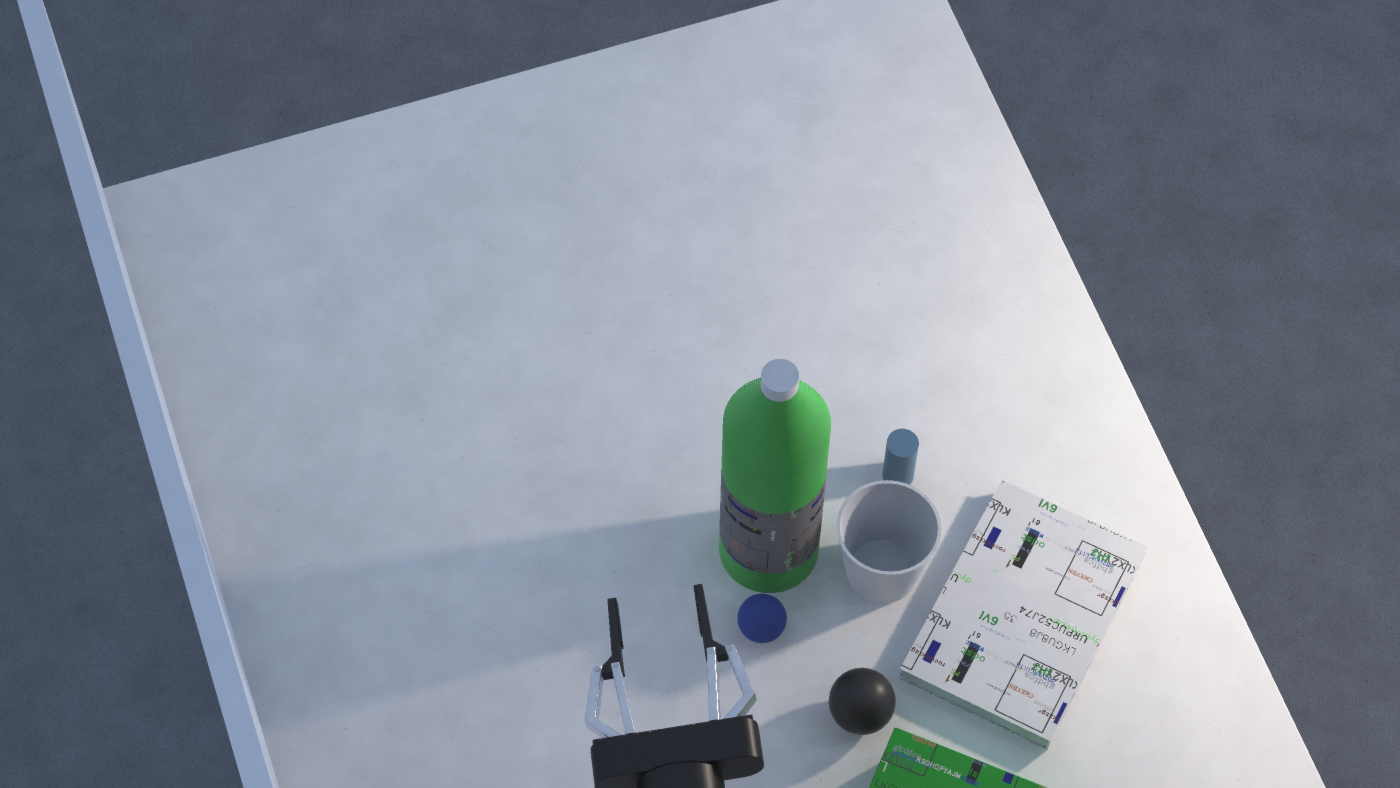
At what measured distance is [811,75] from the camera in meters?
2.772

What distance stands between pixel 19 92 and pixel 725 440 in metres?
1.750

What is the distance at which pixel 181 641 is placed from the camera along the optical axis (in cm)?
337.5

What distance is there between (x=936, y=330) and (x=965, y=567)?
0.252 meters

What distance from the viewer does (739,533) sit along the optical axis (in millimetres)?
2424

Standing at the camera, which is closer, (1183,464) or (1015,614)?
(1015,614)

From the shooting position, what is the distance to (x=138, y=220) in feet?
8.813

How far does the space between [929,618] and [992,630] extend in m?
0.055

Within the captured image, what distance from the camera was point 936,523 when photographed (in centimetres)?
244.5

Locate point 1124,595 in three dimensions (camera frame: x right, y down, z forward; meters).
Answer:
(0.370, 0.176, 2.497)

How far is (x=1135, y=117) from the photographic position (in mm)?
3746

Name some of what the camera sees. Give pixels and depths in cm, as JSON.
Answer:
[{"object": "cylinder", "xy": [900, 456], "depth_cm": 250.2}]

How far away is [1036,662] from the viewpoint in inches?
96.59

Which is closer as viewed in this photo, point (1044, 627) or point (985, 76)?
point (1044, 627)

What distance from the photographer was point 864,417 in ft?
8.499

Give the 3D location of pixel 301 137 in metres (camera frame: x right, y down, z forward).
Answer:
(-0.380, -0.245, 2.733)

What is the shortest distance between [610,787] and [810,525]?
1.058 ft

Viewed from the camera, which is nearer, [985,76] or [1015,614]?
[1015,614]
